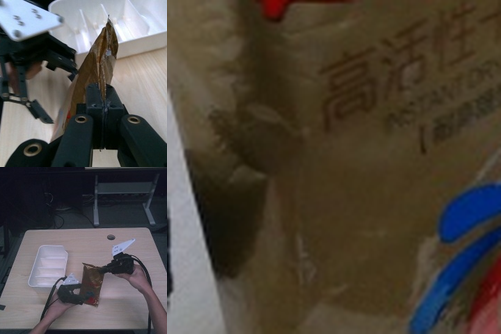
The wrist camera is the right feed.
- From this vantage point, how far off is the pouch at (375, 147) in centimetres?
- 6.9 centimeters, roughly.
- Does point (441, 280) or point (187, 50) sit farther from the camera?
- Point (441, 280) is further away.
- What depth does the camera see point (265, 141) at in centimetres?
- I'd say 6.3 centimeters.
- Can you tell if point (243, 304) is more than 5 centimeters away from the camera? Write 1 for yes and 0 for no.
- 1
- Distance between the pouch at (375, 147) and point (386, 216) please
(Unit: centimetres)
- Estimated: 1.0 centimeters.
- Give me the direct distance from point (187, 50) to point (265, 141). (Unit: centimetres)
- Close to 1.2 centimeters.
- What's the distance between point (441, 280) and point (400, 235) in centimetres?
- Straight line: 1.3 centimeters.
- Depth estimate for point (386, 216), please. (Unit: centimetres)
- Maybe 7.5 centimeters.
